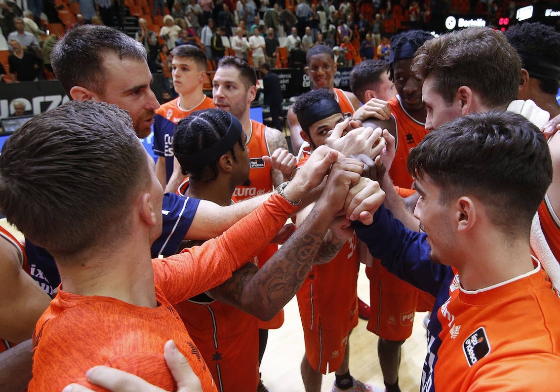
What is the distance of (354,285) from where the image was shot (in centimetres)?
259

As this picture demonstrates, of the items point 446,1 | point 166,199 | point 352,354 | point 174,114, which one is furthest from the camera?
point 446,1

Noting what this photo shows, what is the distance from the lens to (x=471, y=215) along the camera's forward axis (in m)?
1.15

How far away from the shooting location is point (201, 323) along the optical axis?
1813 millimetres

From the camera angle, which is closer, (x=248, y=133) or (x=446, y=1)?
(x=248, y=133)

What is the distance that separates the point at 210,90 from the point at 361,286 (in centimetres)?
568

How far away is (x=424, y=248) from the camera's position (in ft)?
5.42

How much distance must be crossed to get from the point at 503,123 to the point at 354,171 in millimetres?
599

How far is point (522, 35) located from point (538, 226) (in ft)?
4.36

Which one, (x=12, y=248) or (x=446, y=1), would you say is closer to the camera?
(x=12, y=248)

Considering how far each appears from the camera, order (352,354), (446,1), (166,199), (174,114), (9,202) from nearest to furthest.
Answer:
(9,202)
(166,199)
(352,354)
(174,114)
(446,1)

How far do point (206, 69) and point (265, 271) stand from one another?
11.6 feet

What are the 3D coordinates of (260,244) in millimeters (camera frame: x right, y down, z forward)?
(-74, 187, 1563)

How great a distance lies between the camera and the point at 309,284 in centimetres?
248

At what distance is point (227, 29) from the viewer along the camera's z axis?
13.6 meters

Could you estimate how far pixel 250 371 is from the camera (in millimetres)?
1916

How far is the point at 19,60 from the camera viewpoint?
8252mm

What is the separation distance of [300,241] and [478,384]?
2.57 ft

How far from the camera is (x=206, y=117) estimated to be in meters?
1.93

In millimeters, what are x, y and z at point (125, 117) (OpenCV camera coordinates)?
(-426, -215, 1097)

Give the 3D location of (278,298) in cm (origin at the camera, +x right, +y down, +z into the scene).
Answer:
(-1, 39, 154)

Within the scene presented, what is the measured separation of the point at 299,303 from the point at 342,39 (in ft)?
49.8

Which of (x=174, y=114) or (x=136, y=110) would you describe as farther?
(x=174, y=114)
